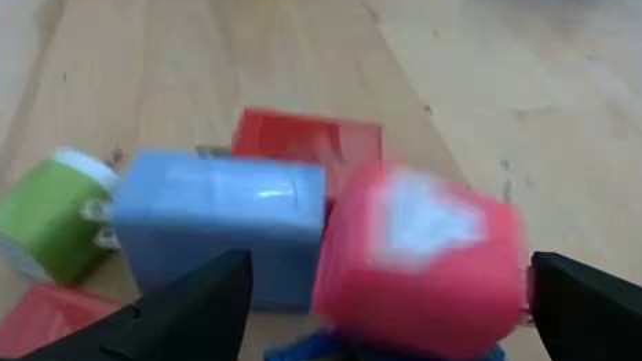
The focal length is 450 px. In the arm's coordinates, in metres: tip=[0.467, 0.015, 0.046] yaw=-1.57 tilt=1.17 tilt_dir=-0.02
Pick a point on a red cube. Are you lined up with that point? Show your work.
Red cube: pixel (418, 277)
Where the gripper would land, going straight down: (386, 265)
Offset right in the picture: about 0.003 m
Offset up in the picture: about -0.015 m
Picture right, in the arm's axes = (cos(yaw), sin(yaw)) = (cos(-1.57), sin(-1.57)) = (0.001, -1.000)
Picture up, in the arm's axes = (-sin(yaw), cos(yaw)) = (1.000, 0.001)
Move = offset right * picture right + offset up * picture up = 0.003 * (0.001, -1.000) + (-0.015) * (1.000, 0.001) = (-0.015, -0.003) m
Target = tip + move = (0.467, 0.015) + (-0.015, -0.003) = (0.452, 0.012) m
Length of the move = sqrt((-0.015)^2 + (-0.003)^2) = 0.015 m
Lined up (within 0.02 m)? 0.015 < 0.02, so yes
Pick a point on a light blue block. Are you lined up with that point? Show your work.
Light blue block: pixel (221, 221)
Where the gripper would land, going straight down: (386, 265)
Offset right in the picture: about -0.043 m
Offset up in the picture: about 0.012 m
Picture right, in the arm's axes = (cos(yaw), sin(yaw)) = (cos(-1.57), sin(-1.57)) = (0.001, -1.000)
Picture up, in the arm's axes = (-sin(yaw), cos(yaw)) = (1.000, 0.001)
Move = offset right * picture right + offset up * picture up = -0.043 * (0.001, -1.000) + 0.012 * (1.000, 0.001) = (0.012, 0.043) m
Target = tip + move = (0.467, 0.015) + (0.012, 0.043) = (0.479, 0.058) m
Length of the move = sqrt(0.012^2 + 0.043^2) = 0.045 m
Lined up (within 0.02 m)? 0.045 >= 0.02, so no
